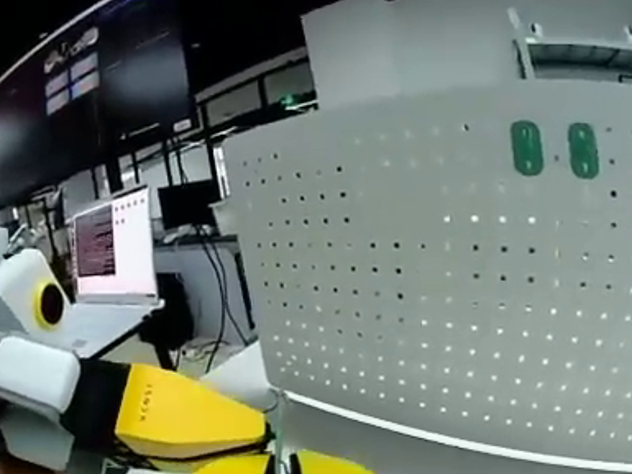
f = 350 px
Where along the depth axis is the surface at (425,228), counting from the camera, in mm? The camera is 309 mm from the surface at (425,228).
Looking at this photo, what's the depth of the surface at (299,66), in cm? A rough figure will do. Approximately 357 cm.
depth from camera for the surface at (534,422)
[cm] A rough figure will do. It's about 27 cm away.
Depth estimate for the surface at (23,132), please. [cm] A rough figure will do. Roughly 56 cm from the viewpoint.
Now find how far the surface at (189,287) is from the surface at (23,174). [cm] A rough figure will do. About 198 cm, straight-line.
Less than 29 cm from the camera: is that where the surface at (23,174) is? No.
